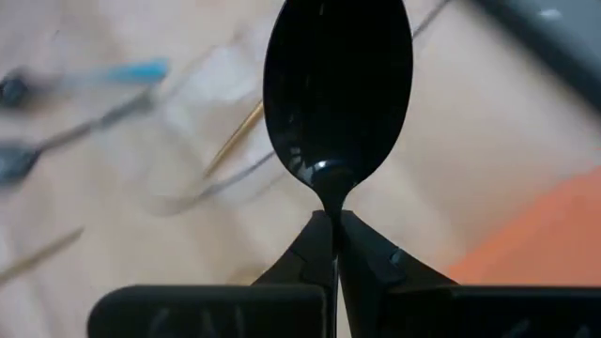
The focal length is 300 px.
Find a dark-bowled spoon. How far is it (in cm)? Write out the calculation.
Position in the image: (339, 62)
Opposite edges: (265, 115), (405, 115)
Size in the image = 405 - 265 = 140 px
True size: about 4.9 cm
Distance from the camera = focal length * true size / size in the image = 300 * 4.9 / 140 = 10.5 cm
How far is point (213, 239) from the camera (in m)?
0.274
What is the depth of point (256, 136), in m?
0.290
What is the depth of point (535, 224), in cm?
24.1
